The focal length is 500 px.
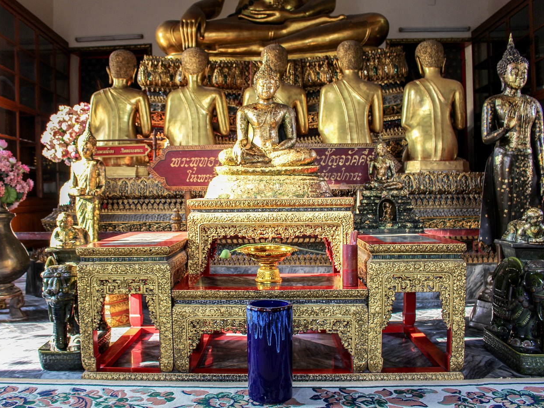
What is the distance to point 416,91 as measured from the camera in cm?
533

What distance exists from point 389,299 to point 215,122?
15.3ft

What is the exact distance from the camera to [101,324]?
9.20 feet

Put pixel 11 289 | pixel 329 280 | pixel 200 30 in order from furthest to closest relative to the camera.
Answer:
pixel 200 30
pixel 11 289
pixel 329 280

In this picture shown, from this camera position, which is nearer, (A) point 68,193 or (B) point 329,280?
(B) point 329,280

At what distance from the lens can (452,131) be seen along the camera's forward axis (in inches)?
210

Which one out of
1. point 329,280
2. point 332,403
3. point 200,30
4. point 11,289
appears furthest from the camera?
point 200,30

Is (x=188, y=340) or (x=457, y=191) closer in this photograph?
(x=188, y=340)

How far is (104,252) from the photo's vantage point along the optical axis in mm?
2399

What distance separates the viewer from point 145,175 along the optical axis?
5.00m

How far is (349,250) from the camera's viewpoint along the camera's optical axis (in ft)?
8.21

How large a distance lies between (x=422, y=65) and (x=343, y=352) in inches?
150

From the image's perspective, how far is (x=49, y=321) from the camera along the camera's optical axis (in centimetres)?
361

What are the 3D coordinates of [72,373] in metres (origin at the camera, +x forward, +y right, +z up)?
(2.54, -1.02, -0.86)

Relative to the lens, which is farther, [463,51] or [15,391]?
[463,51]

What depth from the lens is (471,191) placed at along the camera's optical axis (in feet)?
15.4

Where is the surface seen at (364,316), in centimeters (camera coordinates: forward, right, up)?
(239, 45, -54)

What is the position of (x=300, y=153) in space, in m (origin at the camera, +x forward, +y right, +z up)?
(3.23, 0.19, 0.33)

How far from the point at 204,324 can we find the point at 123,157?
140 inches

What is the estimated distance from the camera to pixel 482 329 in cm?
331

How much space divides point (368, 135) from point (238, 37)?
231 cm

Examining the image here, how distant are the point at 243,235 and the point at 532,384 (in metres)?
1.59

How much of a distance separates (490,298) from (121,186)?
3.41m
